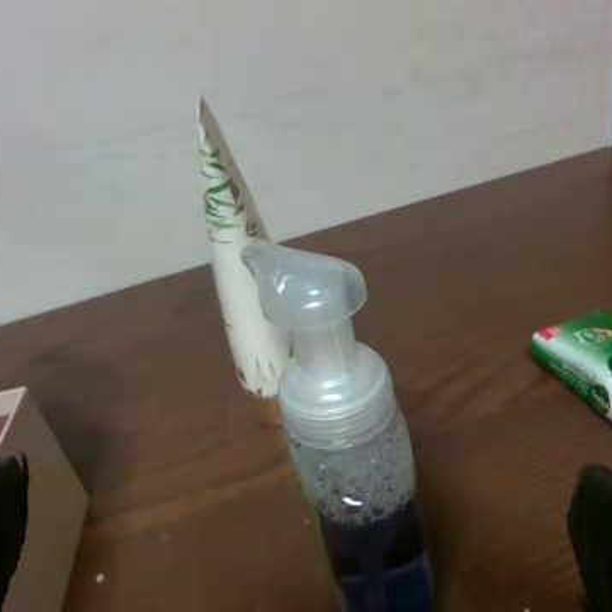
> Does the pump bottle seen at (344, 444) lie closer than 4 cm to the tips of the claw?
No.
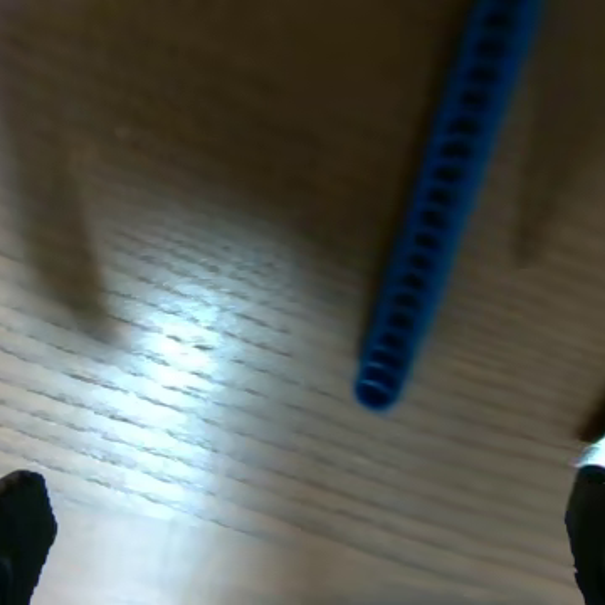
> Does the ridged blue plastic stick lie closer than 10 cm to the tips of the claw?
Yes.
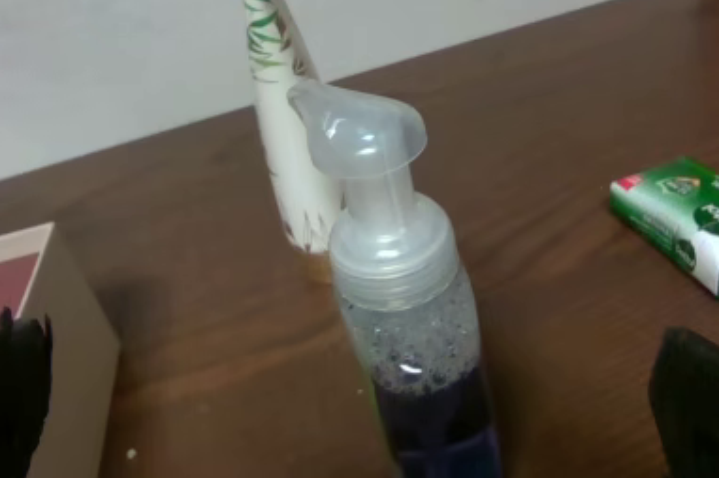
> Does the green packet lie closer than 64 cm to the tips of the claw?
Yes.
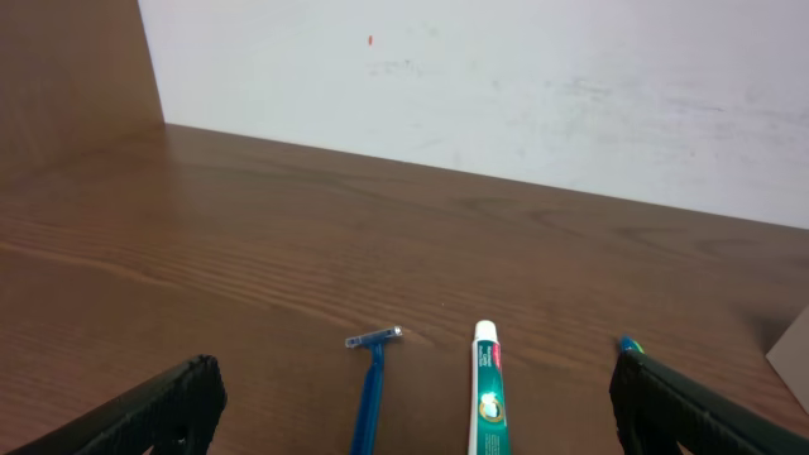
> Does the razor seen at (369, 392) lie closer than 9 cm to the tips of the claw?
No.
